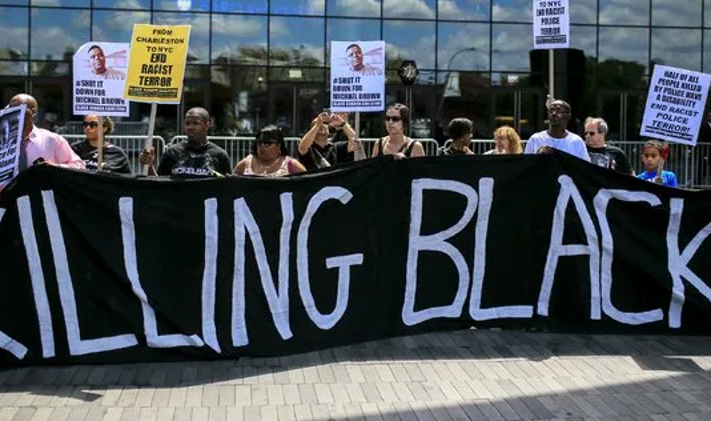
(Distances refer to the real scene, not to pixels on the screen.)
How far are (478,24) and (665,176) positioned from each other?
53.8 ft

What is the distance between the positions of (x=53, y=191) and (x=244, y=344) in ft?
5.38

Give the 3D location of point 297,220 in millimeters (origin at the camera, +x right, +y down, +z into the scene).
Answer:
(-415, 71, 6256)

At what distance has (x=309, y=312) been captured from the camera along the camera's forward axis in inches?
244

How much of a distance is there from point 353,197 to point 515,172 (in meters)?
1.29

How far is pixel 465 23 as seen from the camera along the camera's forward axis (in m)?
24.1

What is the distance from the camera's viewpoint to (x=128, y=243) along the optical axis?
232 inches

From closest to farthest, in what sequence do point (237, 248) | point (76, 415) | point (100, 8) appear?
point (76, 415) → point (237, 248) → point (100, 8)

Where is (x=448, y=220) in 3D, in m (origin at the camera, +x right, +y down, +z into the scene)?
(0.70, 0.07, 6.60)

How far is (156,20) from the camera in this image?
23.0 m

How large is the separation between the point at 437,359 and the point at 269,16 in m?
18.6

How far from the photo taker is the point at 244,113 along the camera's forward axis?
23.4 m

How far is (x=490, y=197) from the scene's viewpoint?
6.68 meters

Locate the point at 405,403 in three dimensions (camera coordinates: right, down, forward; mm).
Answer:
(303, 1171, 5353)

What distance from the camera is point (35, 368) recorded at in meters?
5.75

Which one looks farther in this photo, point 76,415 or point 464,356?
point 464,356

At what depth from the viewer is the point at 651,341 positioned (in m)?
6.73

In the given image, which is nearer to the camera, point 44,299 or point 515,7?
point 44,299

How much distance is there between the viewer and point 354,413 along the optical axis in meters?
5.15

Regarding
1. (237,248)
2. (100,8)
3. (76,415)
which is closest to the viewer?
(76,415)

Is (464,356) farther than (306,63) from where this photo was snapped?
No

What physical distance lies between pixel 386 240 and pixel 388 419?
5.59 ft

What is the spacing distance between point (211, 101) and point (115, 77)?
15.3 metres
